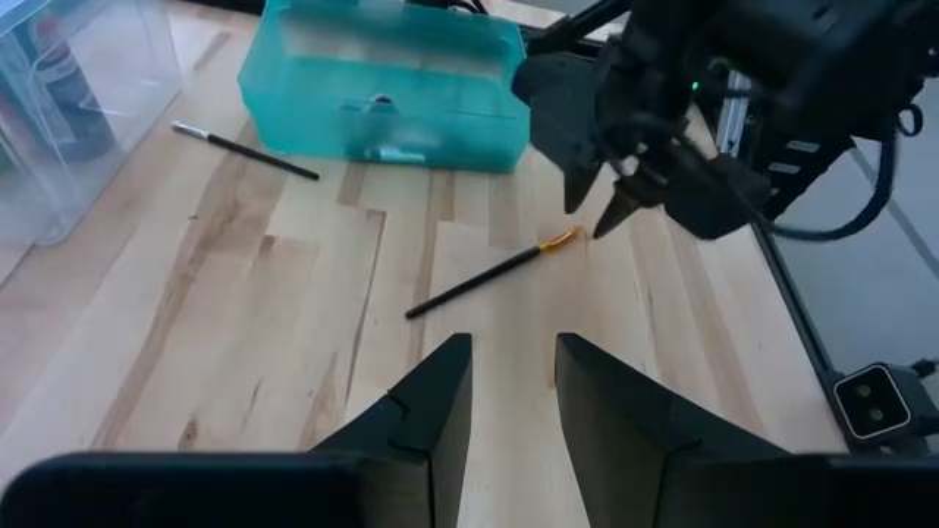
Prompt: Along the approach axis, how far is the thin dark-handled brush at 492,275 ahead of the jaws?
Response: The forward offset of the thin dark-handled brush at 492,275 from the gripper's fingertips along the approach axis is 26.0 cm.

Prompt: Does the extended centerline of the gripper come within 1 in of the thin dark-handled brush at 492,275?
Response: Nope

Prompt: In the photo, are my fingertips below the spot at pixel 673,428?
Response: Nope.

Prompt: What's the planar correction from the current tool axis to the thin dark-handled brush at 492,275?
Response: The alignment correction needed for the thin dark-handled brush at 492,275 in the gripper frame is 0.4 cm to the right and 7.9 cm down.

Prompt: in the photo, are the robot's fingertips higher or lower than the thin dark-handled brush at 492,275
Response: In the photo, the robot's fingertips appear lower than the thin dark-handled brush at 492,275.

